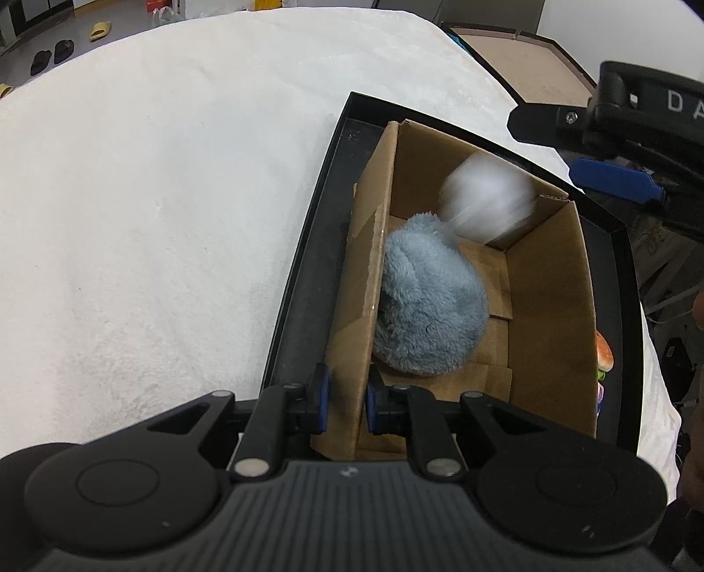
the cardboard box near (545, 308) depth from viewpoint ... 8 in
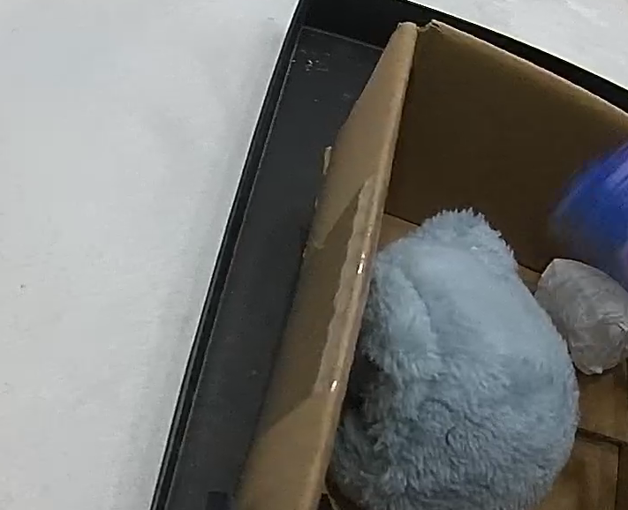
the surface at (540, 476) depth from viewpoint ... 6 in
